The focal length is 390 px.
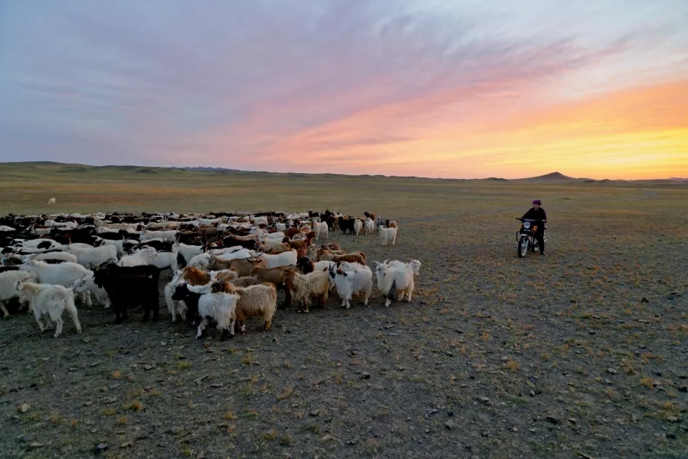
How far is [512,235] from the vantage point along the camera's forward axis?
70.0ft

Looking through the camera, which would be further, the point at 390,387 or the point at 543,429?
the point at 390,387

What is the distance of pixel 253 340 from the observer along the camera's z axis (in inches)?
298

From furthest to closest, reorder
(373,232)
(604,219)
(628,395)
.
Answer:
(604,219) > (373,232) > (628,395)

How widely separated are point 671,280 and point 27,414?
15.2 m

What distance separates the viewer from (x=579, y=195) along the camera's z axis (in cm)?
7006

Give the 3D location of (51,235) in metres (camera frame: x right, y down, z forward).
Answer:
(-11.06, 0.24, 14.88)

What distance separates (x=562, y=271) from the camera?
1293cm

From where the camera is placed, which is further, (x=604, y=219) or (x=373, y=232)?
(x=604, y=219)

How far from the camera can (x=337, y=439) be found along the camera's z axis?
4.78m

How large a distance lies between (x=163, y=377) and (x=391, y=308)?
5.16 meters

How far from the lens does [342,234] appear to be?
2230 centimetres

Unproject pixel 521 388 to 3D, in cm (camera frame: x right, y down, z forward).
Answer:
(263, 235, 582)

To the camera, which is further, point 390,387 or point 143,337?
point 143,337

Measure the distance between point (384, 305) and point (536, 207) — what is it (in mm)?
9463

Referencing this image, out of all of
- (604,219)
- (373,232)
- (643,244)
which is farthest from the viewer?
(604,219)

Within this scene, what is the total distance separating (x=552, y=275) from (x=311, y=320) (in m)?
8.22

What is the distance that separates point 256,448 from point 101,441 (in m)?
1.89

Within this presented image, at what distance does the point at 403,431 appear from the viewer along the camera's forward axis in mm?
4926

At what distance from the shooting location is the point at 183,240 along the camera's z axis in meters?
14.3

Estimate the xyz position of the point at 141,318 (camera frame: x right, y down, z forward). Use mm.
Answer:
(-4533, 1990, 8805)

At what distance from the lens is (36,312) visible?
307 inches

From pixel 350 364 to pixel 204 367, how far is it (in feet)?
7.97
